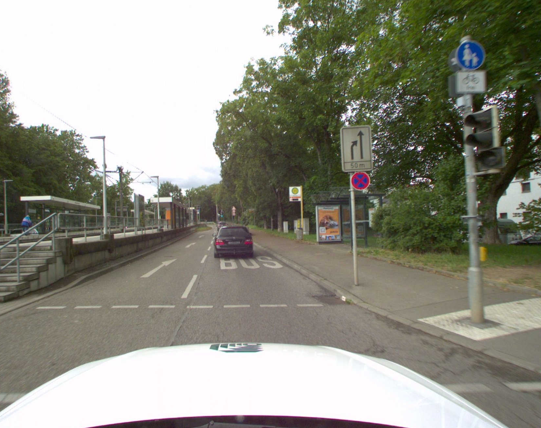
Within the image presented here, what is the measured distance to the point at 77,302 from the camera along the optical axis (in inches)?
230

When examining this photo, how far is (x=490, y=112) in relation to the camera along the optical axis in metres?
4.75

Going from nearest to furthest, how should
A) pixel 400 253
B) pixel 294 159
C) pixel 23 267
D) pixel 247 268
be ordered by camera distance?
pixel 23 267, pixel 247 268, pixel 400 253, pixel 294 159

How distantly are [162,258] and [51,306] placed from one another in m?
8.47

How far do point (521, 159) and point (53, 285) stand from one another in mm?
22510

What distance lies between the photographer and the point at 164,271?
9.97 m

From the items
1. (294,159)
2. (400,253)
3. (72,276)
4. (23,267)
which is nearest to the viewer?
(23,267)

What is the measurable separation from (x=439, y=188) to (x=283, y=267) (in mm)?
5820

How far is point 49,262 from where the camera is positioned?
23.9 ft

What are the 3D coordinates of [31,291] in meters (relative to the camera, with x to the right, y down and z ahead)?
(-5.47, 1.75, 6.56)

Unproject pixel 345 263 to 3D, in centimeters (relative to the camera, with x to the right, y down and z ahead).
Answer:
(240, 161, 1073)

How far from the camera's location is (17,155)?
116 ft

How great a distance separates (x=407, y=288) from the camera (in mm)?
7011

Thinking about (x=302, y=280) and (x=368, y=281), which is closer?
(x=368, y=281)

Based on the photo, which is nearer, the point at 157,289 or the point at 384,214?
the point at 157,289

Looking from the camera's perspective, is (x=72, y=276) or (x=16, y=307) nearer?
(x=16, y=307)

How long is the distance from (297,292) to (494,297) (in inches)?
139

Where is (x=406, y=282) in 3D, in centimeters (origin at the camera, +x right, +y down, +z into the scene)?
(301, 153, 755)

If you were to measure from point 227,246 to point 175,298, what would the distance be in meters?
6.63

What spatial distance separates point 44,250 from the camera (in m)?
7.94

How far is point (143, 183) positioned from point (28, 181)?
15942mm

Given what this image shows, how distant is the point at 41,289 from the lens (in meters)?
6.88

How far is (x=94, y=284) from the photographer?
7.87 meters
